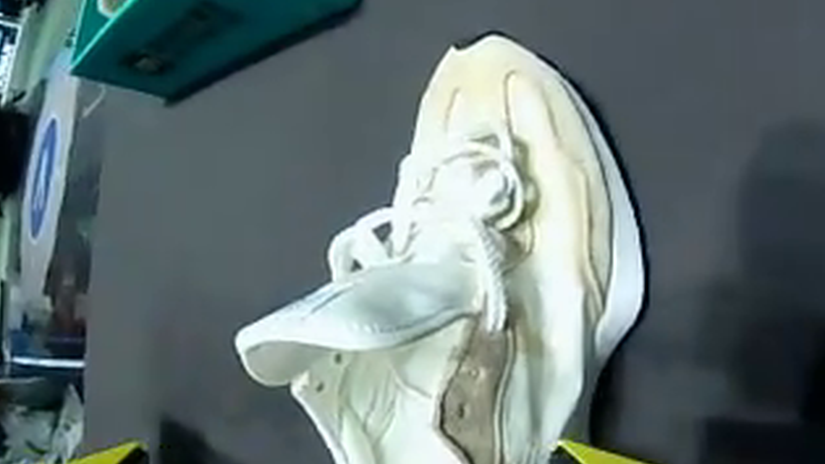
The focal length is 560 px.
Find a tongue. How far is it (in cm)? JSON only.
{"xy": [381, 308], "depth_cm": 16.3}
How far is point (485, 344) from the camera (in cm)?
18.2
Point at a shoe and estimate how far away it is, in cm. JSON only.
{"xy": [470, 321], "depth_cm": 18.3}
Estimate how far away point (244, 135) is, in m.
0.513
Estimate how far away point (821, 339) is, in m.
0.163
